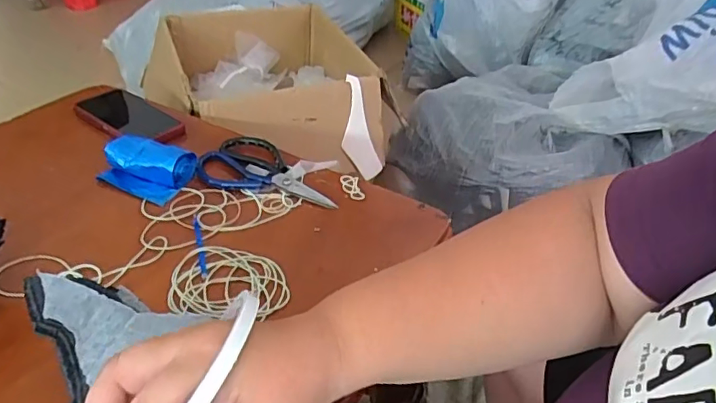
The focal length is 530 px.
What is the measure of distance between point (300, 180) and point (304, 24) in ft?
2.017

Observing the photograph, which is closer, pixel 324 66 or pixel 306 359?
pixel 306 359

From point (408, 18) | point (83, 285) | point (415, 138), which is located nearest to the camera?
point (83, 285)

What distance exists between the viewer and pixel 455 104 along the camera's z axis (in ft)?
3.547

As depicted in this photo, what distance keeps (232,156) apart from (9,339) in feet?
1.063

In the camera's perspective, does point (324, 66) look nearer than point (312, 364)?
No

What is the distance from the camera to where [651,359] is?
0.249 metres

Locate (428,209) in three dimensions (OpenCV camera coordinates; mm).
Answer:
(84, 9, 629)

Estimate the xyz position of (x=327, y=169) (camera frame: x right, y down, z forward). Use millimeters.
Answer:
(-40, -41, 688)

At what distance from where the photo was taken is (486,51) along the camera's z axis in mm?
1507

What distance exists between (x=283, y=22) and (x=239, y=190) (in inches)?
24.91

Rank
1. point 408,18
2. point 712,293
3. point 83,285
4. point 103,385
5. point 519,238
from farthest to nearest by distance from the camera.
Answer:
point 408,18 > point 83,285 > point 519,238 > point 103,385 > point 712,293

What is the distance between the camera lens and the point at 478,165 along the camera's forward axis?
3.217 ft

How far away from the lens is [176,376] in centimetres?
25.7

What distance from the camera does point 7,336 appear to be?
45.2 cm

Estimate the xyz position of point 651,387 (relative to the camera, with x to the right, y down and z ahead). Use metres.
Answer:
(0.133, 0.084, 0.241)

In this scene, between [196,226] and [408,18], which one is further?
[408,18]

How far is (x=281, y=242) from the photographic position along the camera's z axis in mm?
567

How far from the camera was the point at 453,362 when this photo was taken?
321 millimetres

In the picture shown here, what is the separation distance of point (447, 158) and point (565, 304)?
72.9 cm

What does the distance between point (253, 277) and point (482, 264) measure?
27.6cm

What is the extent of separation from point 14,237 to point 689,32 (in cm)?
108.7

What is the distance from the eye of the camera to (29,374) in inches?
16.62
